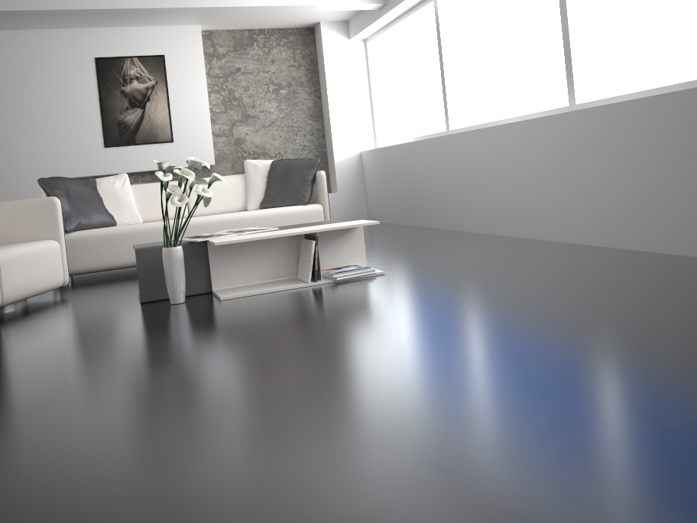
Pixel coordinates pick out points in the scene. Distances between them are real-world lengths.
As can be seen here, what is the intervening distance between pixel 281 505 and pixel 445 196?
509 cm

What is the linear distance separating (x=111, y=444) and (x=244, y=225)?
3.87 meters

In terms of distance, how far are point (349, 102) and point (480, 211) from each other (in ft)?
10.5

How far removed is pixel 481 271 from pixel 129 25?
5.45 m

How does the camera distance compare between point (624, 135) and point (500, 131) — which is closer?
point (624, 135)

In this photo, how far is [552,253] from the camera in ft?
13.6

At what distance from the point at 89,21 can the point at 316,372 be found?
6.19 meters

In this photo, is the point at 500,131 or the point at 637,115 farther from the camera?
the point at 500,131

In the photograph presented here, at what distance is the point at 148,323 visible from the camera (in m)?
3.28

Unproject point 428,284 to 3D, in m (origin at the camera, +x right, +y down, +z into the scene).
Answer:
(0.42, 0.11, 3.54)

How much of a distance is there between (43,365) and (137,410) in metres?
0.86

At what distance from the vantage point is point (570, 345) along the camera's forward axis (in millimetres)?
2180

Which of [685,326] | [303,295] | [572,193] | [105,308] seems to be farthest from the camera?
[572,193]

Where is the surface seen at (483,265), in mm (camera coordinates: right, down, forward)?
(787, 22, 3945)

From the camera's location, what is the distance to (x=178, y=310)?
3548 millimetres

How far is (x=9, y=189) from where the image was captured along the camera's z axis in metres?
7.16

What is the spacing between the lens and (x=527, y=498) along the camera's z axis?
1.27m

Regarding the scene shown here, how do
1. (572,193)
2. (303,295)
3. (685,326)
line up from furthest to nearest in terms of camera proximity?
(572,193), (303,295), (685,326)

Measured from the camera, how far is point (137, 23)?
284 inches

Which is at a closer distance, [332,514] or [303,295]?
[332,514]

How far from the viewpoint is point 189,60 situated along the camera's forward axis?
24.8 ft

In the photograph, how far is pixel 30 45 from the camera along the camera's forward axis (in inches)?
278

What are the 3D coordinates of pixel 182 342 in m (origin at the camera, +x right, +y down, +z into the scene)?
(-0.67, 0.33, 2.79)
